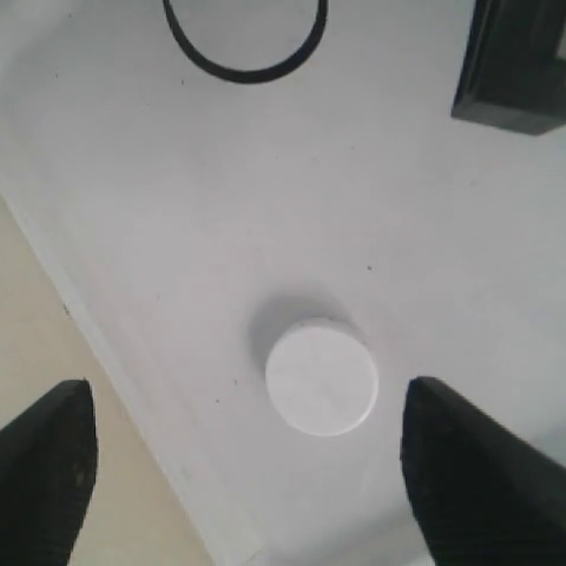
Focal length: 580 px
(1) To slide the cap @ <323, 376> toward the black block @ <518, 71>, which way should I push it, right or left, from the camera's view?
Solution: right
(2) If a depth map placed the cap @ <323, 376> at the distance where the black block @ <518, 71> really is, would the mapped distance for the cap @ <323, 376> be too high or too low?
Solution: too low
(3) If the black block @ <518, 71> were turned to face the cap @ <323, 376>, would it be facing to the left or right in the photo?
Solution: left
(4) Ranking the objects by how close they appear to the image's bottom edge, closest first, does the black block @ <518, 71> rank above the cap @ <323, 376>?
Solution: no
